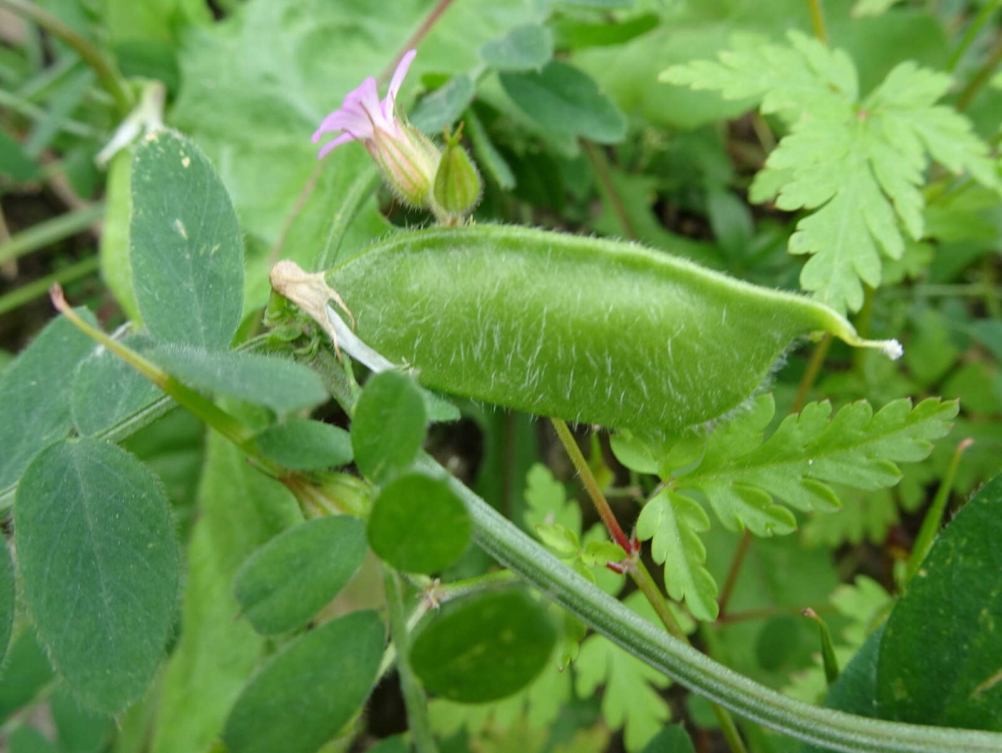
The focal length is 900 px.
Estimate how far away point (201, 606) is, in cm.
8.2
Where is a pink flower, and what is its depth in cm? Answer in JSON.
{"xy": [387, 136], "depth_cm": 5.9}
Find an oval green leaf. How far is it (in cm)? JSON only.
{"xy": [96, 567], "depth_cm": 5.3}
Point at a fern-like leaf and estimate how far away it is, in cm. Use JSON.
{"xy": [781, 477], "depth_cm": 5.7}
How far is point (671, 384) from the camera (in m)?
0.058
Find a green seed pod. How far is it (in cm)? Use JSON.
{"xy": [567, 325], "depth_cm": 5.7}
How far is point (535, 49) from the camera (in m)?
0.074
